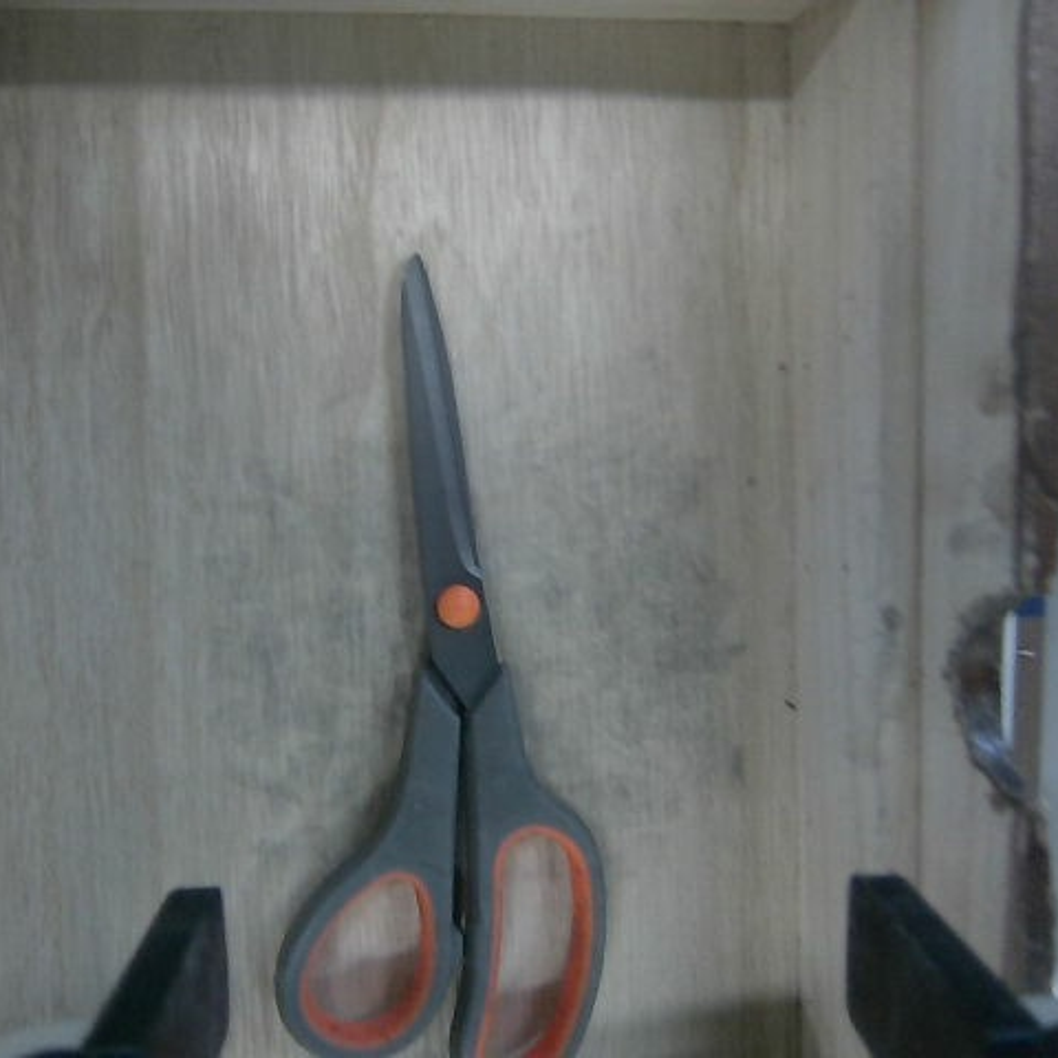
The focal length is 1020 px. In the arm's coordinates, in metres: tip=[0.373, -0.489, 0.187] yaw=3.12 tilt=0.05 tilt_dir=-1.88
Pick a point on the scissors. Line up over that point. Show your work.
Scissors: at (472, 821)
Where the gripper would land: (503, 761)
Error right in the image ~ -0.008 m
Error up in the image ~ -0.013 m
Image right, in the arm's axes = (cos(yaw), sin(yaw)) = (cos(3.12), sin(3.12)) = (-1.000, 0.022)
Image up, in the arm's axes = (-sin(yaw), cos(yaw)) = (-0.022, -1.000)
Move = error right * image right + error up * image up = -0.008 * (-1.000, 0.022) + (-0.013) * (-0.022, -1.000) = (0.008, 0.013) m
Target = tip + move = (0.373, -0.489) + (0.008, 0.013) = (0.381, -0.476) m
Distance to move = sqrt(0.008**2 + 0.013**2) = 0.015 m
Already lined up (within 0.02 m)? 0.015 < 0.02, so yes
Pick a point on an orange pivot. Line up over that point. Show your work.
Orange pivot: at (457, 607)
Where the gripper would land: (503, 761)
Error right in the image ~ -0.010 m
Error up in the image ~ 0.037 m
Image right, in the arm's axes = (cos(yaw), sin(yaw)) = (cos(3.12), sin(3.12)) = (-1.000, 0.022)
Image up, in the arm's axes = (-sin(yaw), cos(yaw)) = (-0.022, -1.000)
Move = error right * image right + error up * image up = -0.010 * (-1.000, 0.022) + 0.037 * (-0.022, -1.000) = (0.009, -0.037) m
Target = tip + move = (0.373, -0.489) + (0.009, -0.037) = (0.382, -0.526) m
Distance to move = sqrt(0.009**2 + (-0.037)**2) = 0.038 m
Already lined up (within 0.02 m)? 0.038 >= 0.02, so no
